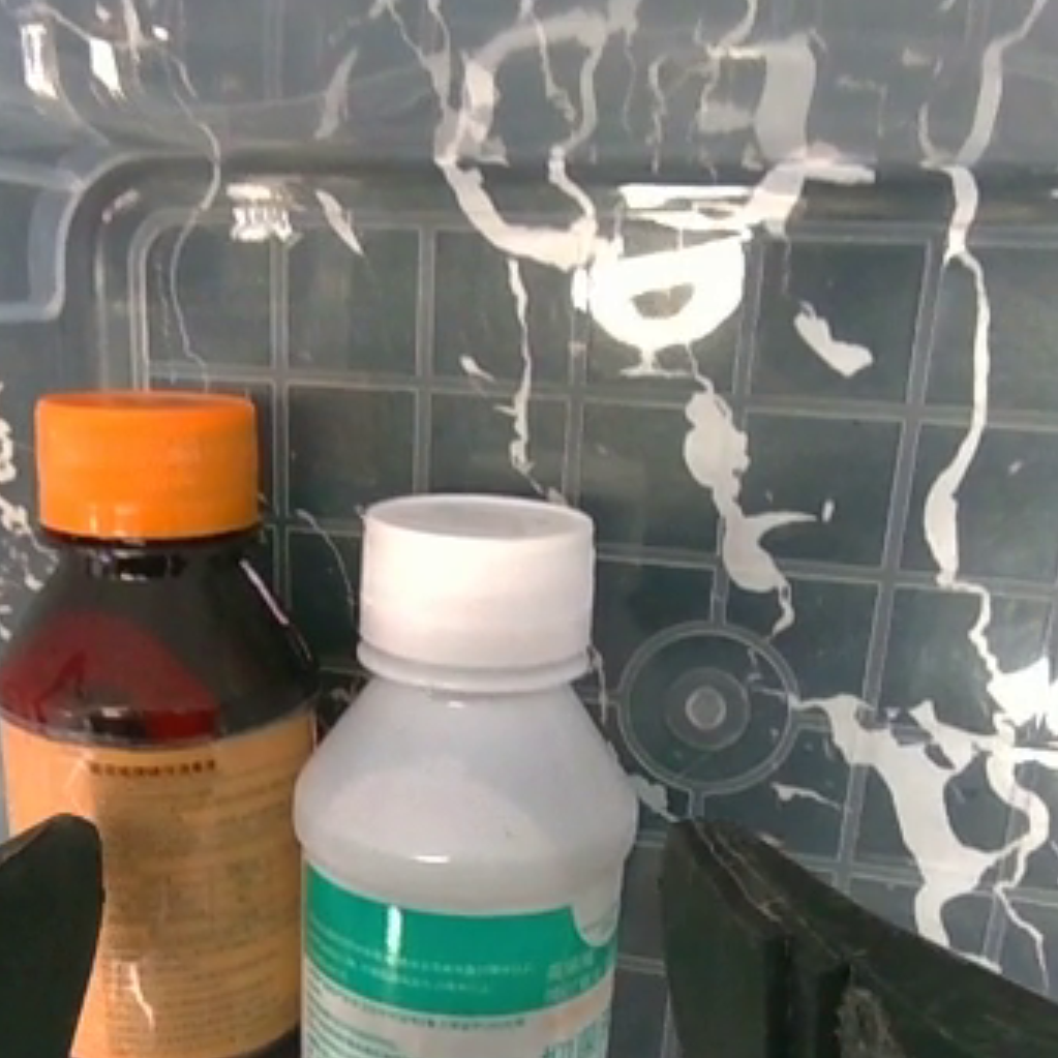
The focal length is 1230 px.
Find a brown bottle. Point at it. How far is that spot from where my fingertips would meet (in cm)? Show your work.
Where the fingertips would meet: pixel (379, 841), depth ≈ 14.9 cm
Brown bottle: pixel (156, 674), depth ≈ 15.3 cm
Forward = object depth - fingertip depth = 15.3 - 14.9 = 0.4 cm
Right of the fingertips ≈ -2.8 cm
Down from the fingertips ≈ -2.0 cm
Total distance = sqrt(forward^2 + right^2 + down^2) = sqrt(0.4^2 + (-2.8)^2 + (-2.0)^2) = 3.5 cm
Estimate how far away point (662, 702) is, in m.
0.179
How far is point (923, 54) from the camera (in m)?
0.145
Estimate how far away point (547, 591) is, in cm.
15.2
